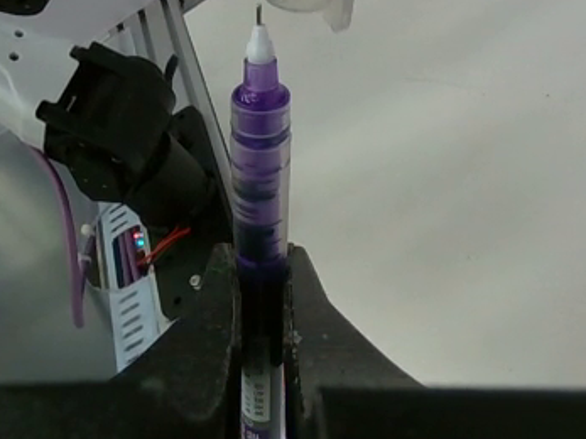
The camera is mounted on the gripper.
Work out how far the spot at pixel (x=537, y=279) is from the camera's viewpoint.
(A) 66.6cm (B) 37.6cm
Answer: (B)
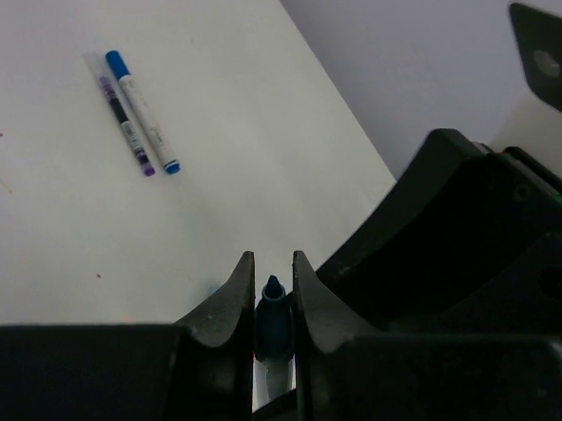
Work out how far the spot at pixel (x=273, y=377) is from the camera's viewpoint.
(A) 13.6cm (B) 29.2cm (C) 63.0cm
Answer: (A)
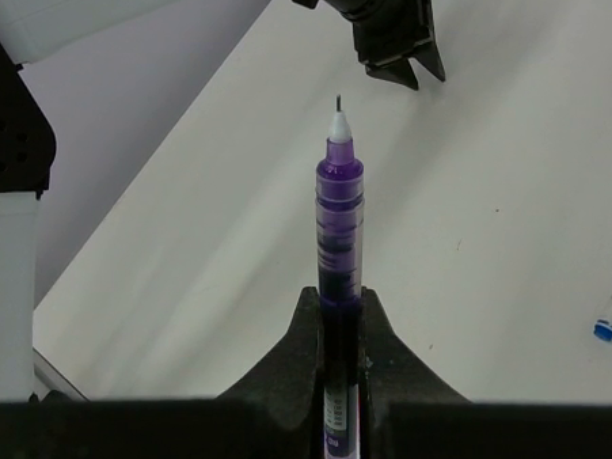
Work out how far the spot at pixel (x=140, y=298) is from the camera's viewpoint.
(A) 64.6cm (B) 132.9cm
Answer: (A)
